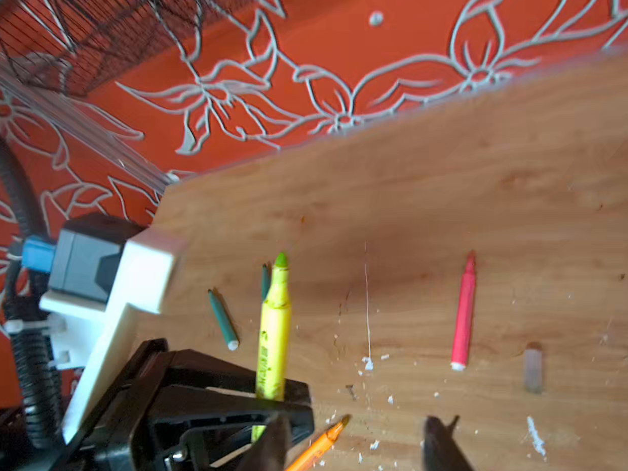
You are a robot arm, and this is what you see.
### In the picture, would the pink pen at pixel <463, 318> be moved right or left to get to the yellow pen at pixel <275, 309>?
Left

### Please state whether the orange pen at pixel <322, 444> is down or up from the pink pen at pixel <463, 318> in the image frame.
Down

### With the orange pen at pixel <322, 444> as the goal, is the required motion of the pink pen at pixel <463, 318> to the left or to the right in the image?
Left

